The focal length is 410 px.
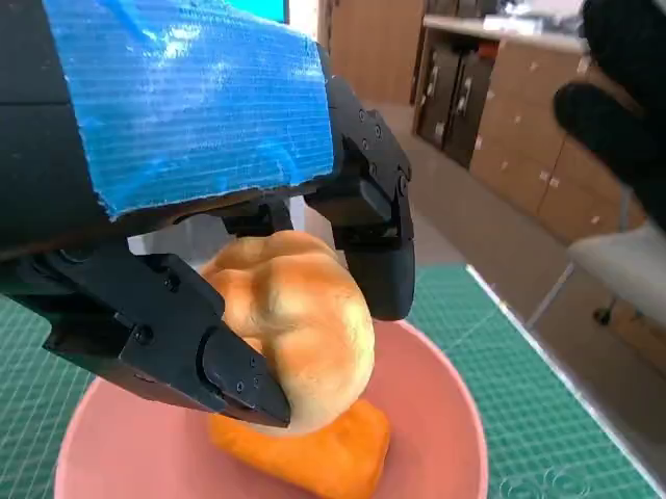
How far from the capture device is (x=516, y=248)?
6.419 ft

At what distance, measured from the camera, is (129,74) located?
0.05m

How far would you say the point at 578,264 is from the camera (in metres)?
1.16

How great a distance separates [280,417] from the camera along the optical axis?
11.5 cm

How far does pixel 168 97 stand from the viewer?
0.191ft

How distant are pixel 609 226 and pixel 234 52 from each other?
2110mm

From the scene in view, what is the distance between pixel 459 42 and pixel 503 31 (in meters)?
0.59

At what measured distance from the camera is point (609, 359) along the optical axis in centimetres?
137.8

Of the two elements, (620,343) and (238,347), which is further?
(620,343)

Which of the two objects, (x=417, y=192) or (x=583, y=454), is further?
(x=417, y=192)

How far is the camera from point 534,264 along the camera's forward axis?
6.058 feet

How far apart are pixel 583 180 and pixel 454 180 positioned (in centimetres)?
87.2

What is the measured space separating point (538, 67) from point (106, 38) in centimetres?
249.0

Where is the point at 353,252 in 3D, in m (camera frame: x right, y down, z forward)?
(0.008, 0.000, 0.154)

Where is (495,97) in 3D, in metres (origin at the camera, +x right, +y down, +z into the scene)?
(0.968, -0.915, 2.392)

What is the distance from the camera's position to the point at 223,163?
0.07 meters

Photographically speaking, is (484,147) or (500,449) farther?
(484,147)

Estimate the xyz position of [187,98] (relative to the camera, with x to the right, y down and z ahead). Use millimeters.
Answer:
(-21, -23, 60)

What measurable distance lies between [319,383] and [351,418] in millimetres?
138

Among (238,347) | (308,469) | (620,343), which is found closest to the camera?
(238,347)

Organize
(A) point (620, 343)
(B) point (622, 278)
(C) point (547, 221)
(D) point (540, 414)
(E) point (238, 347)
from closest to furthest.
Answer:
(E) point (238, 347)
(D) point (540, 414)
(B) point (622, 278)
(A) point (620, 343)
(C) point (547, 221)

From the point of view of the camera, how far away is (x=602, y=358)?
4.519ft

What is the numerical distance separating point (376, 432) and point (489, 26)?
9.528 ft
